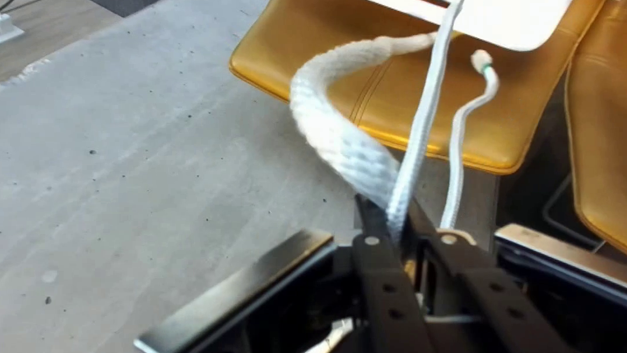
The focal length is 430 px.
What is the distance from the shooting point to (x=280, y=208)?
0.584 m

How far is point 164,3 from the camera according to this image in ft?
2.715

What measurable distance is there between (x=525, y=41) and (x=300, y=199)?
1.103 ft

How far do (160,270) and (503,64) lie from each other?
477 mm

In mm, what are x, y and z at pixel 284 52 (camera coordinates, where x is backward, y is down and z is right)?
(-526, -152, -35)

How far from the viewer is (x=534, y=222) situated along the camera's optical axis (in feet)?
4.951

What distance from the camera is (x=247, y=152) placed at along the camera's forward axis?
24.98 inches

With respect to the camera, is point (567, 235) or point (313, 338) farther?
point (567, 235)

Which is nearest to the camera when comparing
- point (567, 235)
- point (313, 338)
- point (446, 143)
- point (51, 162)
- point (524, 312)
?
point (524, 312)

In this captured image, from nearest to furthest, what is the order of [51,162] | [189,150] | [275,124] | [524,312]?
[524,312]
[51,162]
[189,150]
[275,124]

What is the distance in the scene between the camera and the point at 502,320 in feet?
0.279

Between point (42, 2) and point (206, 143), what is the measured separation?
1.596 meters

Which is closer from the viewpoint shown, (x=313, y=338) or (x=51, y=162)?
(x=313, y=338)

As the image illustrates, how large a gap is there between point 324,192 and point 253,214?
4.64 inches

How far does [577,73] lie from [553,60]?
5.4 cm

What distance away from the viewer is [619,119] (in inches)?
21.06

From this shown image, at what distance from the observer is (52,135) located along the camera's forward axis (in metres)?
0.551

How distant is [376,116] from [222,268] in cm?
25.0

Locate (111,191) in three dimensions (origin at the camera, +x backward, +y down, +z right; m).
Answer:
(-0.521, 0.018, -0.246)

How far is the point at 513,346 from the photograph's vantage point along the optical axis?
0.254 ft

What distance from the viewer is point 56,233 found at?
0.466 m

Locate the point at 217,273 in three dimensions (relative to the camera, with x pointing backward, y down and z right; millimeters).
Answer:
(-491, 111, -110)
